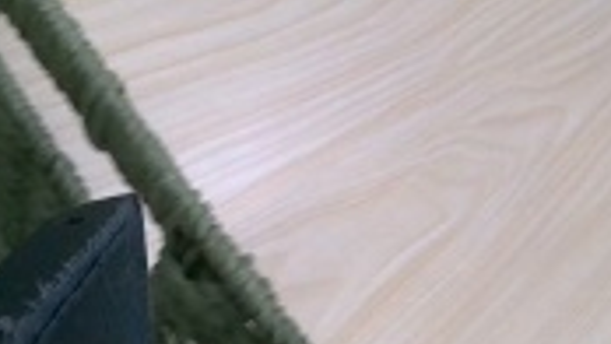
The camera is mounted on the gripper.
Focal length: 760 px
relative depth the point at <517, 26> wrt the point at <279, 240> = 0.148 metres.
the point at <458, 233> distance from viewpoint = 0.348 metres.
distance from camera to the point at <426, 75> = 0.399 metres.
